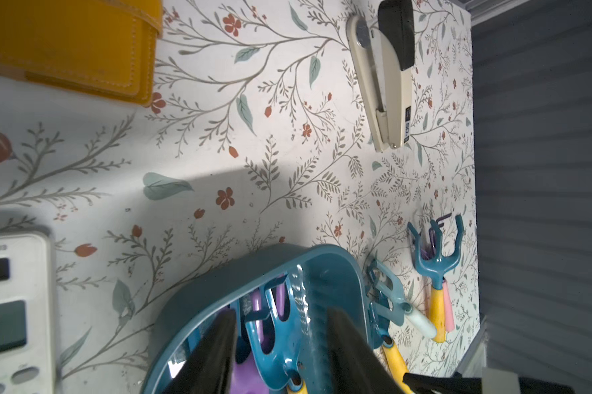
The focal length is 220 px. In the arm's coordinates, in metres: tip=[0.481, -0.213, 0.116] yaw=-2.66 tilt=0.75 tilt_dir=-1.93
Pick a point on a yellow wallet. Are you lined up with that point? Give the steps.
Yellow wallet: pixel (76, 42)
Going straight down, the gripper lands at: (246, 295)
Error right in the image ~ -0.074 m
Error up in the image ~ 0.123 m
Image right, in the arm's axes = (cos(yaw), sin(yaw)) = (cos(-2.66), sin(-2.66)) = (-0.886, -0.463)
Image up, in the arm's axes = (-sin(yaw), cos(yaw)) = (0.463, -0.886)
Move = error right * image right + error up * image up = -0.074 * (-0.886, -0.463) + 0.123 * (0.463, -0.886) = (0.123, -0.075) m
New position = tip + move = (0.481, -0.213) + (0.123, -0.075) = (0.604, -0.288) m
Length of the move = sqrt(0.123**2 + (-0.075)**2) = 0.144 m
Lined up (within 0.02 m)? 0.144 >= 0.02, so no
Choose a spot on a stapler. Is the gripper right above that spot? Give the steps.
Stapler: pixel (389, 117)
Going straight down, the gripper lands at: (246, 295)
Error right in the image ~ 0.206 m
Error up in the image ~ 0.137 m
Image right, in the arm's axes = (cos(yaw), sin(yaw)) = (cos(-2.66), sin(-2.66)) = (-0.886, -0.463)
Image up, in the arm's axes = (-sin(yaw), cos(yaw)) = (0.463, -0.886)
Move = error right * image right + error up * image up = 0.206 * (-0.886, -0.463) + 0.137 * (0.463, -0.886) = (-0.119, -0.217) m
New position = tip + move = (0.481, -0.213) + (-0.119, -0.217) = (0.362, -0.430) m
Length of the move = sqrt((-0.119)**2 + (-0.217)**2) = 0.247 m
Lined up (within 0.02 m)? 0.247 >= 0.02, so no
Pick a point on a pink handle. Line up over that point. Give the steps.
Pink handle: pixel (444, 285)
Going straight down, the gripper lands at: (246, 295)
Error right in the image ~ 0.398 m
Error up in the image ~ -0.094 m (as if seen from straight overhead; perspective puts the point's pixel above the landing spot)
Image right, in the arm's axes = (cos(yaw), sin(yaw)) = (cos(-2.66), sin(-2.66)) = (-0.886, -0.463)
Image up, in the arm's axes = (-sin(yaw), cos(yaw)) = (0.463, -0.886)
Move = error right * image right + error up * image up = 0.398 * (-0.886, -0.463) + (-0.094) * (0.463, -0.886) = (-0.396, -0.101) m
New position = tip + move = (0.481, -0.213) + (-0.396, -0.101) = (0.085, -0.314) m
Length of the move = sqrt((-0.396)**2 + (-0.101)**2) = 0.409 m
Lined up to begin with (within 0.02 m)? 0.409 >= 0.02, so no
